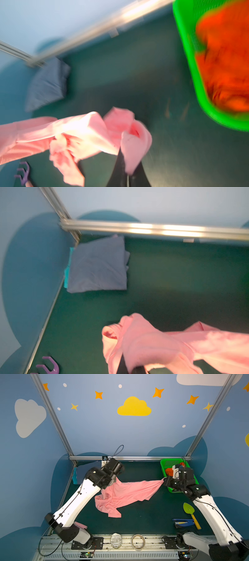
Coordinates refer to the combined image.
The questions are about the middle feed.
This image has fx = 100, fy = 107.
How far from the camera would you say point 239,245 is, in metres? about 0.436 metres
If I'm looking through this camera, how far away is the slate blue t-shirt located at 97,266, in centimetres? about 42.9 centimetres
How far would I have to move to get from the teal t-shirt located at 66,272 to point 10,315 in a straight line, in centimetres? about 21.2 centimetres
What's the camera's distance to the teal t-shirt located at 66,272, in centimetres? about 45.9 centimetres
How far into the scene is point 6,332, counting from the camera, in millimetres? about 358 millimetres
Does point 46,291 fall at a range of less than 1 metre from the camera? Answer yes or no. yes
